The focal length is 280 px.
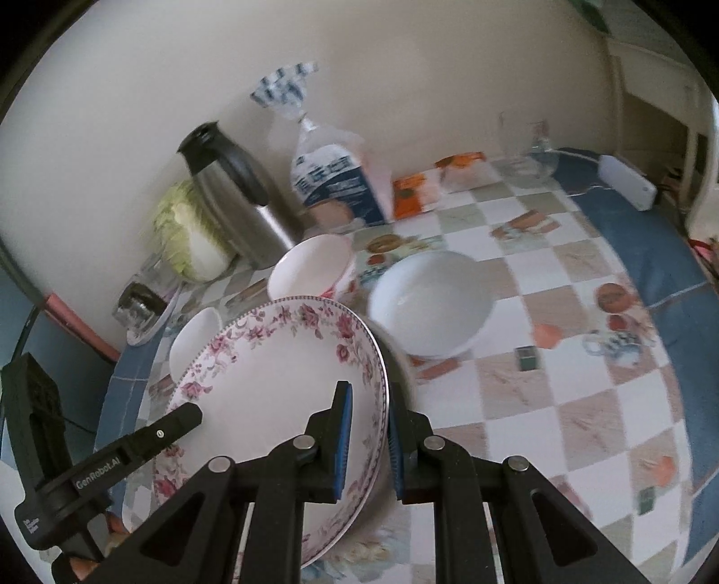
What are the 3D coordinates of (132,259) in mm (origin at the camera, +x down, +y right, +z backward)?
(-182, -743, -638)

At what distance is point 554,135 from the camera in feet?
1.184

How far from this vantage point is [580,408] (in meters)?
0.175

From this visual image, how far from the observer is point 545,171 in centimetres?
30.3

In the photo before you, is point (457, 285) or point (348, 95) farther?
point (348, 95)

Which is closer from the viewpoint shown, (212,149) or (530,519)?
(530,519)

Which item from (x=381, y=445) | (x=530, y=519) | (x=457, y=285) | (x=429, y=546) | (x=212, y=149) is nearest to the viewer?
(x=530, y=519)

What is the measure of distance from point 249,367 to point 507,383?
219 millimetres

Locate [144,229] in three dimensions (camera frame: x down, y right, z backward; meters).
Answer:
(-0.241, -0.608, -0.558)

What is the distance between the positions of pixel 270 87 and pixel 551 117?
500mm

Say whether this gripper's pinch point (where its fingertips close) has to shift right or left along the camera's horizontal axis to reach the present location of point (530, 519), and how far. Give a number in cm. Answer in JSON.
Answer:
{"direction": "right", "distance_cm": 3.8}

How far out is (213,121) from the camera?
37.3 centimetres

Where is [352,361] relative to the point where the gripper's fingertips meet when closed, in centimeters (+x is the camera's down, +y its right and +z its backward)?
(-1.0, -0.8, -3.2)

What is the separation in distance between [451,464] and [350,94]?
0.510 m

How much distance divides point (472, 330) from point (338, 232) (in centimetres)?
29.1

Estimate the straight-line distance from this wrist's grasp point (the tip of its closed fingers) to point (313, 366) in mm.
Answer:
62

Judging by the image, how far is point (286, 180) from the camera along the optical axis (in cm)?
49.2

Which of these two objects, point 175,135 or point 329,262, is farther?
point 175,135

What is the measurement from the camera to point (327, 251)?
13.45 inches

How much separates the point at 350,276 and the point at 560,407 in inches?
9.68

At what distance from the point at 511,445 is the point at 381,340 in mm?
143

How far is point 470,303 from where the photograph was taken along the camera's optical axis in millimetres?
242

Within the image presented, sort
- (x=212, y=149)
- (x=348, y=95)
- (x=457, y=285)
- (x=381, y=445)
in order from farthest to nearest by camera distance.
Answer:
(x=348, y=95), (x=212, y=149), (x=457, y=285), (x=381, y=445)

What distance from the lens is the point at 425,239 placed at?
35.7 cm

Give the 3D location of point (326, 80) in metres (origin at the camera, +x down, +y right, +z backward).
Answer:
(-0.396, -0.063, -0.333)

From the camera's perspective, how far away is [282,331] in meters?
0.199

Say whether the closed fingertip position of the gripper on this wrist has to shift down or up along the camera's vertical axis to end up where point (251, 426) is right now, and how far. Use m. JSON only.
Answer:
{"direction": "down", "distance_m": 0.039}
